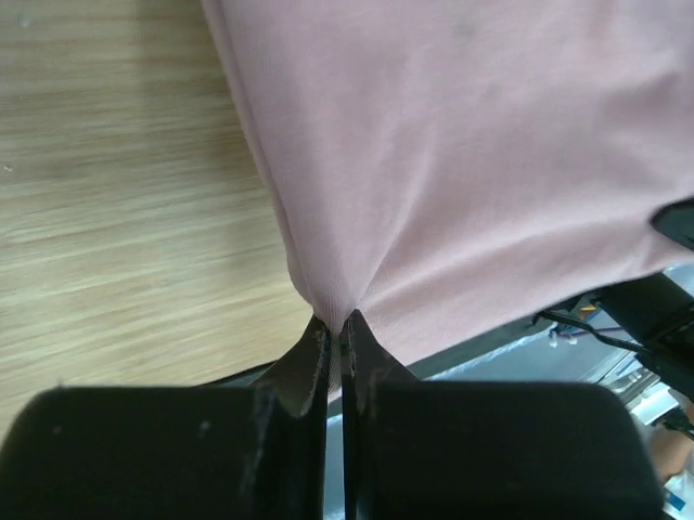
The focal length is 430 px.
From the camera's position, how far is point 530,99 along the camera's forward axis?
0.166m

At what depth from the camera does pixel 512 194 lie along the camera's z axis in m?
0.174

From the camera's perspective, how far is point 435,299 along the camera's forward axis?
175mm

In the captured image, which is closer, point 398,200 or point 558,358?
point 398,200

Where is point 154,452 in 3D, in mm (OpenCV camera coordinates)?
(-14, 14, 30)

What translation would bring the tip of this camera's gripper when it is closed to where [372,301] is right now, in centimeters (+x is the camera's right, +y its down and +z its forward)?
(1.2, -0.4, 0.9)

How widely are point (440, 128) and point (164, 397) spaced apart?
145 millimetres

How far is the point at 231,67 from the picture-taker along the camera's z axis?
0.125m

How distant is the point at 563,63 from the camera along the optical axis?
0.164m

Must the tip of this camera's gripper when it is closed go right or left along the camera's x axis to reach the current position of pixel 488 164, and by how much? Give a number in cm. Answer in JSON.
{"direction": "right", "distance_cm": 5.9}

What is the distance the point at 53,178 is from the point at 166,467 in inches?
5.40

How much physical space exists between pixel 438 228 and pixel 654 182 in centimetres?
11.2

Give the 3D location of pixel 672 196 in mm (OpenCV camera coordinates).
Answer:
(151, -31, 195)

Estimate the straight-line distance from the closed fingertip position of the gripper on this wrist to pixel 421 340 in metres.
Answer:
0.051

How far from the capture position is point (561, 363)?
57.8 cm

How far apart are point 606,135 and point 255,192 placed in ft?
0.499

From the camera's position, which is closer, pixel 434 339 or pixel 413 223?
pixel 413 223

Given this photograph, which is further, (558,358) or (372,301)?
(558,358)

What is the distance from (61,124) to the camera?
12.3 cm

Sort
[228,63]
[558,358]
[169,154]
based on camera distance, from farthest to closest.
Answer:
[558,358]
[169,154]
[228,63]

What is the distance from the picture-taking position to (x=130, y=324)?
0.191 metres

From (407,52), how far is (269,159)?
0.058 meters

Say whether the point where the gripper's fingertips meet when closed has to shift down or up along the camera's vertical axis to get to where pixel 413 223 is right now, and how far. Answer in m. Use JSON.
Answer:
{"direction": "up", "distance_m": 0.033}

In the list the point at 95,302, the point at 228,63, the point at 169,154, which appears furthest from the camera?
the point at 95,302

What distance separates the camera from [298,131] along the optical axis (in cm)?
13.3

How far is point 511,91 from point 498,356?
34.7cm

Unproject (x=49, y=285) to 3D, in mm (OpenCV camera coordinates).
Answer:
(-112, 9, 159)
